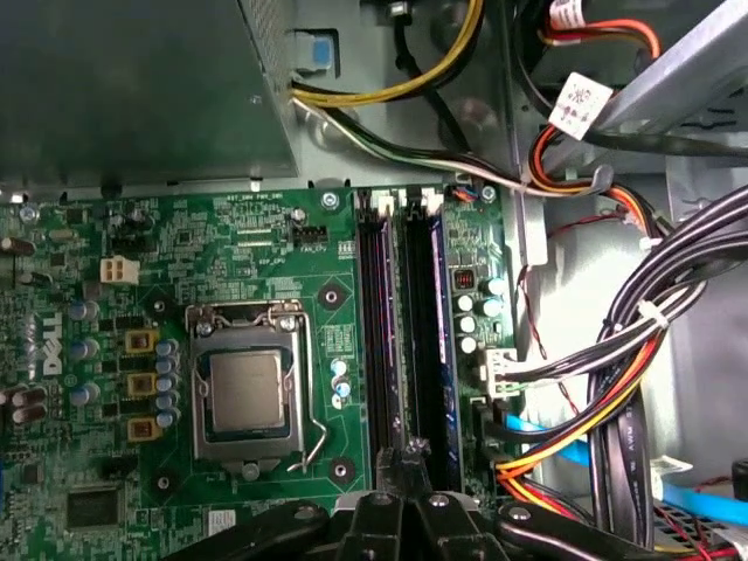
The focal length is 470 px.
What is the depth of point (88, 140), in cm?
16.6
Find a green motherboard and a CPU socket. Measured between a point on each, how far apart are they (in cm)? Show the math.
Green motherboard: at (191, 355), depth ≈ 19.7 cm
CPU socket: at (248, 350), depth ≈ 19.8 cm
Gap in the image plane ≈ 2.5 cm
Depth gap = 19.8 − 19.7 = 0.1 cm
Distance = √(gap in the image plane² + depth gap²) = √(2.5² + 0.1²) = 2.5 cm
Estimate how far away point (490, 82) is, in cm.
22.9
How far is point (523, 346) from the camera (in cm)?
21.9
